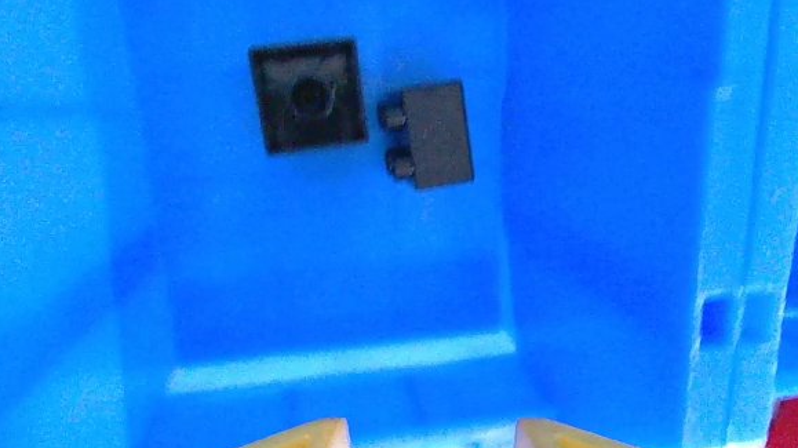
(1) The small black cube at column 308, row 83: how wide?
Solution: 3.2 cm, roughly.
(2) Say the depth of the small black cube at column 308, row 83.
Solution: Depth: 16.5 cm.
